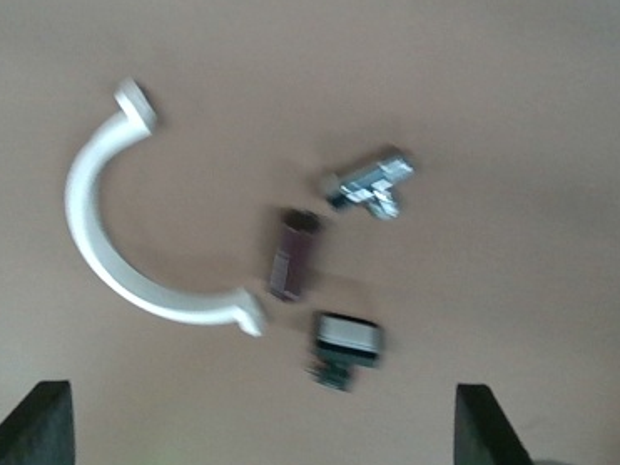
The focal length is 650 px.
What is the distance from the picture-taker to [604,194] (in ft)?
1.438

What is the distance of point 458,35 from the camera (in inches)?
15.39

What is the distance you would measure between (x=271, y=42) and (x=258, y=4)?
25 mm

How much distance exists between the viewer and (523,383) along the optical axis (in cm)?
52.6

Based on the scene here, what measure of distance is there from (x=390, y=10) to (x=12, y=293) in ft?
1.191

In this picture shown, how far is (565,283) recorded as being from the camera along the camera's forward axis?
47.6cm

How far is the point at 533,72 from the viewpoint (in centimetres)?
39.9

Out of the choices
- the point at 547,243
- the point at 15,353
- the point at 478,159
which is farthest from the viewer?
the point at 15,353

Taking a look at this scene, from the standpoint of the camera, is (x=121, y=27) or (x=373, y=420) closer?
(x=121, y=27)

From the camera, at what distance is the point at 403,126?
0.423 m

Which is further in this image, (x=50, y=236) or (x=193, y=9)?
(x=50, y=236)

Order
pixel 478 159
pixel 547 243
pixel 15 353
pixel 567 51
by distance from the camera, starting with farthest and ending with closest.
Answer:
pixel 15 353 > pixel 547 243 > pixel 478 159 > pixel 567 51

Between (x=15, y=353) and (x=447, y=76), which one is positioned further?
(x=15, y=353)

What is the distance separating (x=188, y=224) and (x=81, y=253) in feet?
0.292

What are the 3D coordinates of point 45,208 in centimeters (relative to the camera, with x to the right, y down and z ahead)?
(-19.4, -1.8, 47.4)

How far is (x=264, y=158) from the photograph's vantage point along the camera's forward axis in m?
0.442

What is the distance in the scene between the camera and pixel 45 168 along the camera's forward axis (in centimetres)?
45.7

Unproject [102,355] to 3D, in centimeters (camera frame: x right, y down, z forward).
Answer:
(-17.1, 10.0, 54.2)

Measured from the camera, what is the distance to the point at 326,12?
38.9 centimetres

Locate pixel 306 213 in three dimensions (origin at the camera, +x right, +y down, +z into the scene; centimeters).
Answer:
(-0.2, -1.4, 45.9)

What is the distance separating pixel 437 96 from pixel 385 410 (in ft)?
0.893

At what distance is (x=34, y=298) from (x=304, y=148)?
0.837ft

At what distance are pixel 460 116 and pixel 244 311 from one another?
20.7cm
